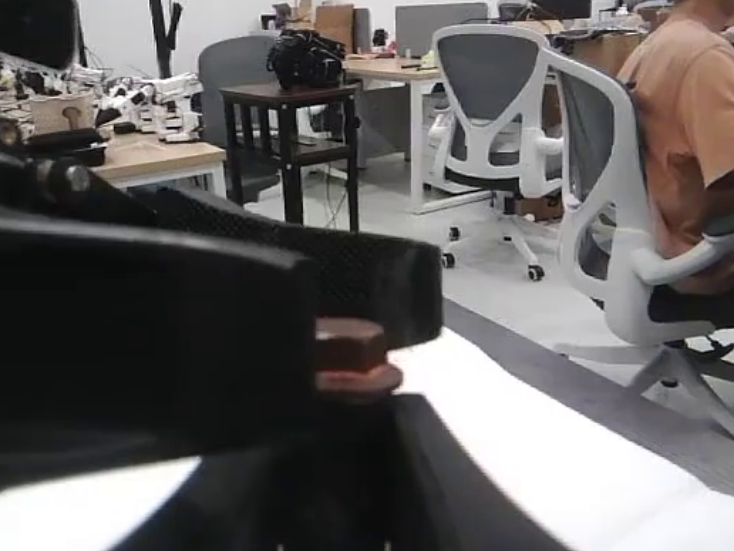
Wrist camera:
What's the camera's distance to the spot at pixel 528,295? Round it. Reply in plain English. Looking through the camera, the spot at pixel 528,295 is about 9 ft away.
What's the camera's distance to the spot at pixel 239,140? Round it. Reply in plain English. Looking through the camera, the spot at pixel 239,140 is about 8 ft away.
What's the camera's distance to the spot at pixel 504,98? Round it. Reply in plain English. Looking through the camera, the spot at pixel 504,98 is about 9 ft away.
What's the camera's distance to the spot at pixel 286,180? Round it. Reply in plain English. Looking through the camera, the spot at pixel 286,180 is about 7 ft away.
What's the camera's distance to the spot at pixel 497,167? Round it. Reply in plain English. Looking through the camera, the spot at pixel 497,167 is about 9 ft away.
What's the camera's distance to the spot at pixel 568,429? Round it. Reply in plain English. Looking through the camera, the spot at pixel 568,429 is about 2 ft away.
